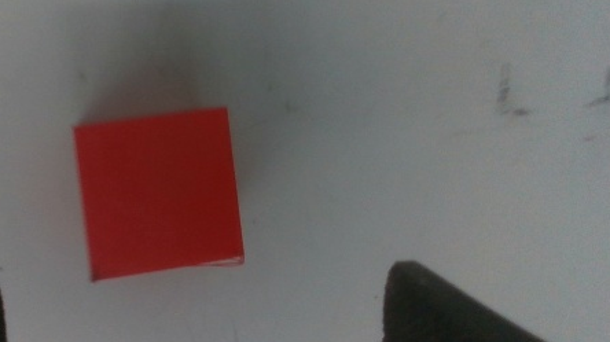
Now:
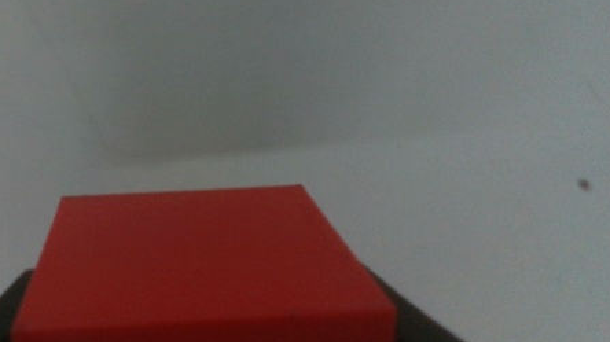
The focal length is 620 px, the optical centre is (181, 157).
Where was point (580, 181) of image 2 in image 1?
out of view
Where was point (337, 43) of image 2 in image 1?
out of view
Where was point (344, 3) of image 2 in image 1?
out of view
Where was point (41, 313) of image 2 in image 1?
on the gripper
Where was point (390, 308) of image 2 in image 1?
on the gripper
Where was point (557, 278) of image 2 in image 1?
out of view
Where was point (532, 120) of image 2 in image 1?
out of view
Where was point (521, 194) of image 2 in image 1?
out of view
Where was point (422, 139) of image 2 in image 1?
out of view
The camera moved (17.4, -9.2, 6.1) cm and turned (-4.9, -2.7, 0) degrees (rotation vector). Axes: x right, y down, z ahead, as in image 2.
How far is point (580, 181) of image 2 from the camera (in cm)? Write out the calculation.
Match in image 1: out of view, so can't triangulate
Estimated depth ≈ 18.9 cm
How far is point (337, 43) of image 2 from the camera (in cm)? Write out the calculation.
Match in image 1: out of view, so can't triangulate
Estimated depth ≈ 17.7 cm
